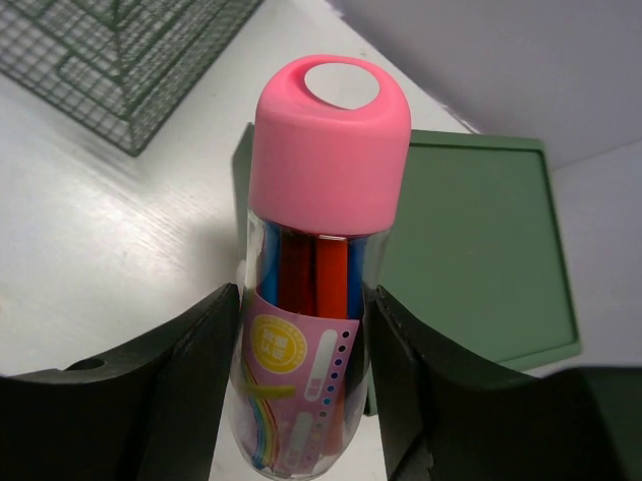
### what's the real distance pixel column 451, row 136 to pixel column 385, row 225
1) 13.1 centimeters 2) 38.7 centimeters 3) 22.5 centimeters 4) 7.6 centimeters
3

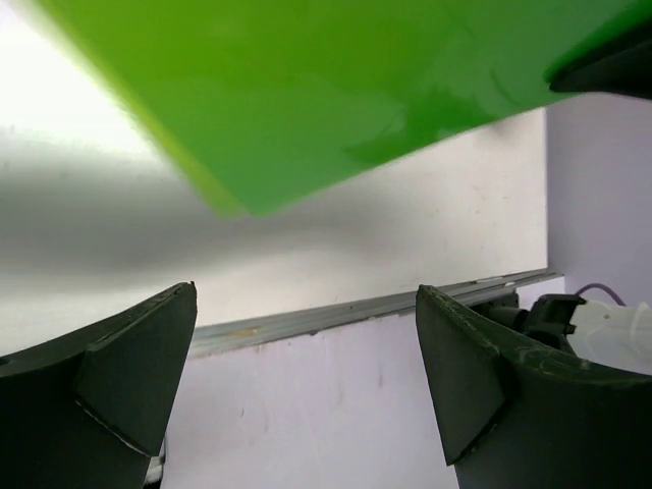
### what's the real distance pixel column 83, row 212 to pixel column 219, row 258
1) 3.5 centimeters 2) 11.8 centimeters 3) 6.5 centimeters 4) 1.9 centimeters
2

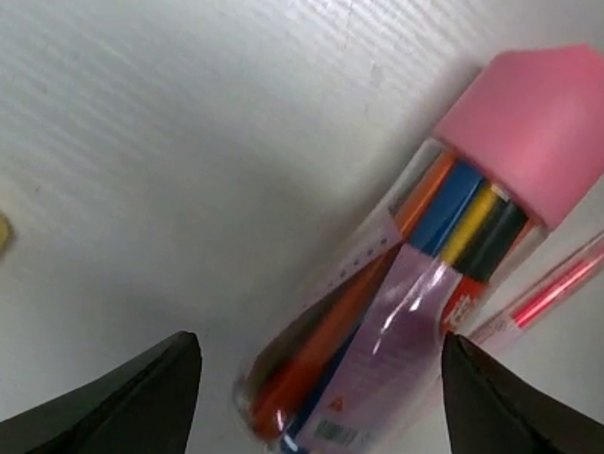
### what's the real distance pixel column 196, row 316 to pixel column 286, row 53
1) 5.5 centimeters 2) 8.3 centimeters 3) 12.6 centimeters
2

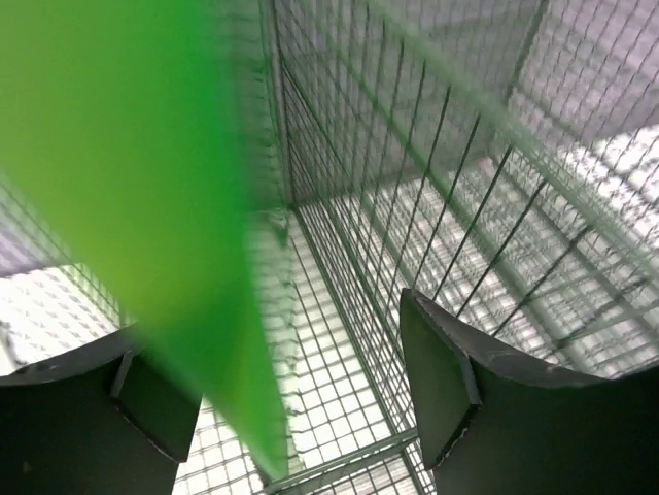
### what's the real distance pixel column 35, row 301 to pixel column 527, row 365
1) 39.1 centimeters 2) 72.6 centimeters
1

